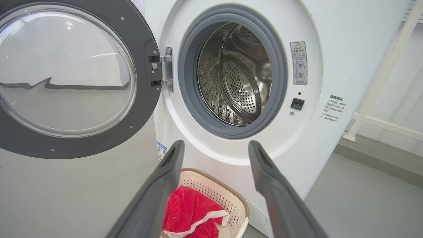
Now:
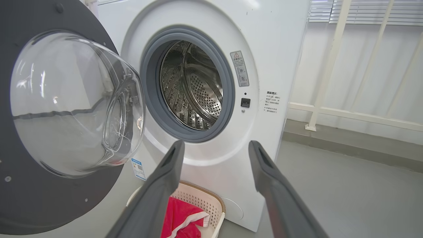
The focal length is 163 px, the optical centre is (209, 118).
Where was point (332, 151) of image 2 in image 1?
[369, 166]
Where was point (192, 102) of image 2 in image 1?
[224, 92]
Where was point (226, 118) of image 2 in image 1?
[269, 117]
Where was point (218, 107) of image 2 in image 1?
[252, 102]
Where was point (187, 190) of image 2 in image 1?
[210, 184]
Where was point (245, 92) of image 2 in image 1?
[299, 92]
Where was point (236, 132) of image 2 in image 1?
[278, 135]
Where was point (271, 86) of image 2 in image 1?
[337, 89]
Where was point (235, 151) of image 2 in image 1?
[272, 155]
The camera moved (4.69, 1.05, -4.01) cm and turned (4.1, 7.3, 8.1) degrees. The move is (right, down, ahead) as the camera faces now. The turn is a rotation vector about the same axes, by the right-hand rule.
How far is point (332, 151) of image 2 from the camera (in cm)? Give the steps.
In image 1: (369, 166)
Lens distortion: too large to triangulate
Estimated depth ≈ 105.0 cm
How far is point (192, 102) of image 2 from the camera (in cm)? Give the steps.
In image 1: (224, 92)
Lens distortion: small
Without the rotation = (224, 92) rotated by (-4.1, -7.3, -8.1) degrees = (200, 103)
Disparity in x = 200 - 192 = 8 px, too small to triangulate
Estimated depth ≈ 84.5 cm
